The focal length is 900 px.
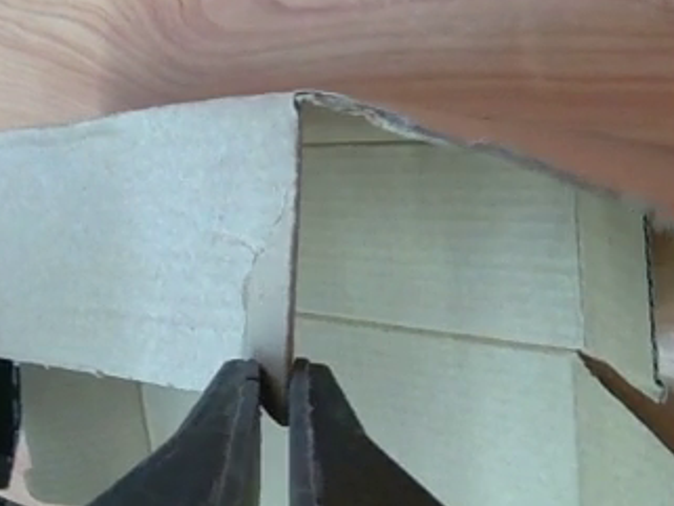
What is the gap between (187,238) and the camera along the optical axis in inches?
5.95

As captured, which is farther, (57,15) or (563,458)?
(57,15)

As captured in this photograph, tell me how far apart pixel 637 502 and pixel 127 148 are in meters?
0.139

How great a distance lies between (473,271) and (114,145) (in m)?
0.098

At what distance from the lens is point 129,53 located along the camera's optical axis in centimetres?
28.6

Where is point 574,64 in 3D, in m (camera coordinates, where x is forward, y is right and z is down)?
(0.195, 0.050, -0.040)

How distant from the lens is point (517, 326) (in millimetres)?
219

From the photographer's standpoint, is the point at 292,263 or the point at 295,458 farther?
the point at 292,263

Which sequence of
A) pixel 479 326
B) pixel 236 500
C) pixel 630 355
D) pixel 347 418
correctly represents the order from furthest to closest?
pixel 479 326, pixel 630 355, pixel 347 418, pixel 236 500

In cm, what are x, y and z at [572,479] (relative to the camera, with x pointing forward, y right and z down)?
(22.0, 5.6, 5.5)

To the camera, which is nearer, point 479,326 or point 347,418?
point 347,418

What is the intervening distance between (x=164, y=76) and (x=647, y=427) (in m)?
0.171

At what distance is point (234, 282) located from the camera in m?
0.145

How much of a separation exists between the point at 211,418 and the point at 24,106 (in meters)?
0.255

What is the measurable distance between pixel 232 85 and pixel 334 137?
0.042 metres

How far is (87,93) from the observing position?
0.306 m

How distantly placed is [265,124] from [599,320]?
10.1cm

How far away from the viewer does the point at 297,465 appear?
99 mm

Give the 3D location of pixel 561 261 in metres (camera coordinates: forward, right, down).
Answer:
(0.207, 0.050, 0.002)

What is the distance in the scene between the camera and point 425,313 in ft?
0.770

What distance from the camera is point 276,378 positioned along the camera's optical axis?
13.4 centimetres

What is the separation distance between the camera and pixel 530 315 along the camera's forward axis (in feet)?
0.708

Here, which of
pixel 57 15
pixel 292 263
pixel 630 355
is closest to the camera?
pixel 292 263
